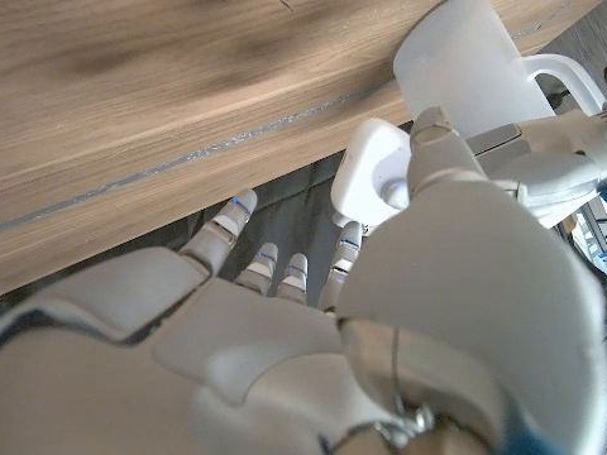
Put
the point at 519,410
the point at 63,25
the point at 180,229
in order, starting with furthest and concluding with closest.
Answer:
the point at 180,229 → the point at 63,25 → the point at 519,410

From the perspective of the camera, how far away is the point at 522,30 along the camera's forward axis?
57.9cm

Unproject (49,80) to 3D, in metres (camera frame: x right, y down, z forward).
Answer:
(-0.180, -0.097, 0.210)

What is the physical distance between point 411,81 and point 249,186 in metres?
0.387

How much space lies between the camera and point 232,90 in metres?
0.315

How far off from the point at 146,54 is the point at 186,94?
61 millimetres

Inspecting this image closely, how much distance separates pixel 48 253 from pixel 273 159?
15.76 inches

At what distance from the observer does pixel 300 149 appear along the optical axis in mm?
591

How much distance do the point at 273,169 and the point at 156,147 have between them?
0.310 metres

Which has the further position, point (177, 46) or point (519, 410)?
point (177, 46)

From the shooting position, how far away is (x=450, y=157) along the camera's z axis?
0.261 ft

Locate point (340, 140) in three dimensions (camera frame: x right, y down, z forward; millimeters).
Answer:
(90, -189, 668)

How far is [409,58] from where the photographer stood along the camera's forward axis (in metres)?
0.393

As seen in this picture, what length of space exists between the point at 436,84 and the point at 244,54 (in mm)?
255

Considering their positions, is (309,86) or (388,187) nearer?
(388,187)

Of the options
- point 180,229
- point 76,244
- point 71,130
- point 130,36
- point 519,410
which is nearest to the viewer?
point 519,410

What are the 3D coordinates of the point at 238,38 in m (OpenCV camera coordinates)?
(-0.057, -0.154, 0.255)

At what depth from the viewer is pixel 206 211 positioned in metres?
0.652

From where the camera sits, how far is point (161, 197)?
0.480 metres

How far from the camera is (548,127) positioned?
214 millimetres

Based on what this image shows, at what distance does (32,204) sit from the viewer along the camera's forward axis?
1.082ft

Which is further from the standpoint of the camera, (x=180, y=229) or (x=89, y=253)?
(x=180, y=229)

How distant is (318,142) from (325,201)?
0.168m
